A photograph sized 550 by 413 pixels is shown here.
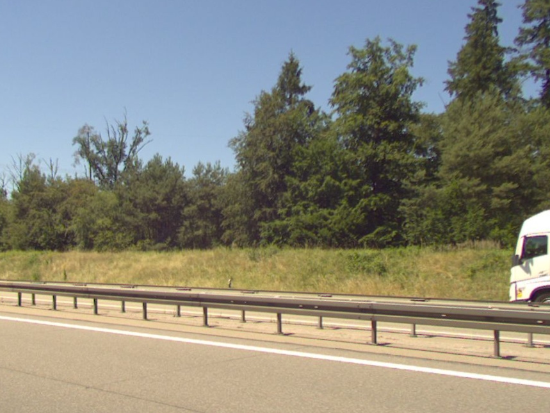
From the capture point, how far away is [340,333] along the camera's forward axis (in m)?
13.3

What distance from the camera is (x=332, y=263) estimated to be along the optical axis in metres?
39.7

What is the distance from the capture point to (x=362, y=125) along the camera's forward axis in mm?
55523

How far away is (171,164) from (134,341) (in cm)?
6643

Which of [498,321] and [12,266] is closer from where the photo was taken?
[498,321]

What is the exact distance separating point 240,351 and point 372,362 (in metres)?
2.05

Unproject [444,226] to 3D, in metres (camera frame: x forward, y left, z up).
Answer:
(50.19, -12.23, -1.53)

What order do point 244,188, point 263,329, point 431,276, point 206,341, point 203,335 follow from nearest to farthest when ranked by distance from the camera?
point 206,341
point 203,335
point 263,329
point 431,276
point 244,188

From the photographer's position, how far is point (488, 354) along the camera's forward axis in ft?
34.5

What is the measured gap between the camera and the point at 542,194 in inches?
2088

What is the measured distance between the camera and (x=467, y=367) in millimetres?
9141

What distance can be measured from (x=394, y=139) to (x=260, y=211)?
12615 mm

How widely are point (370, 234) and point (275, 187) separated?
28.5ft

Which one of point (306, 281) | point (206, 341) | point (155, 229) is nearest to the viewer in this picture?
point (206, 341)

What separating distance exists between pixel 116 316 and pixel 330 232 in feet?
115

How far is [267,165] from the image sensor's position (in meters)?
56.0

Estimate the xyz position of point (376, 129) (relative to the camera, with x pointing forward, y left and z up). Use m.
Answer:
(56.98, -8.26, 6.19)

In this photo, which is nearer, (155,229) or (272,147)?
(272,147)

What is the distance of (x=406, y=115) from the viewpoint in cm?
5815

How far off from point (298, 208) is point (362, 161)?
22.7 feet

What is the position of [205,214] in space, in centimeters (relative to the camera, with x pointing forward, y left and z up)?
(7347, 807, -90)

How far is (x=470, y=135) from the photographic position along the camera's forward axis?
5338cm
